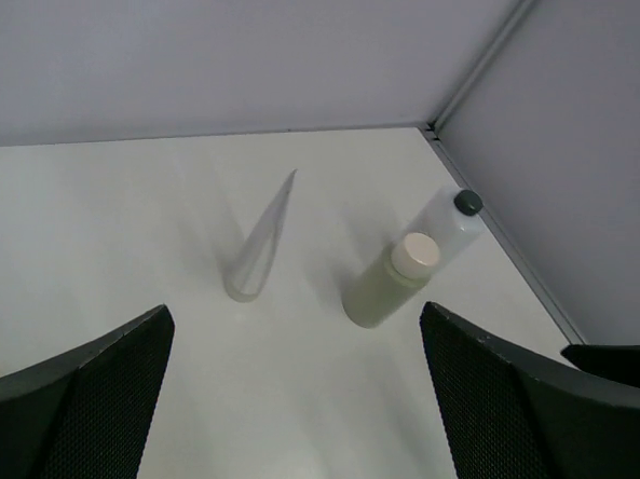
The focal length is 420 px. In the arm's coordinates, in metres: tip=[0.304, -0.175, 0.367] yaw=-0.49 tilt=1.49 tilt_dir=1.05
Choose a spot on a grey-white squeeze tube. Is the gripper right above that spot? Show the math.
Grey-white squeeze tube: pixel (247, 274)
Spot straight below the gripper: (193, 468)
Error right in the image ≈ 0.032 m
Error up in the image ≈ 0.208 m
Image right, in the arm's axes = (cos(yaw), sin(yaw)) = (cos(-0.49), sin(-0.49)) = (0.882, -0.471)
Image up, in the arm's axes = (-sin(yaw), cos(yaw)) = (0.471, 0.882)
Move = error right × image right + error up × image up = 0.032 × (0.882, -0.471) + 0.208 × (0.471, 0.882) = (0.126, 0.168) m
New position = tip + move = (0.304, -0.175) + (0.126, 0.168) = (0.430, -0.007) m
Length of the move = √(0.126² + 0.168²) = 0.210 m
Lined up (within 0.02 m)? 0.210 ≥ 0.02, so no
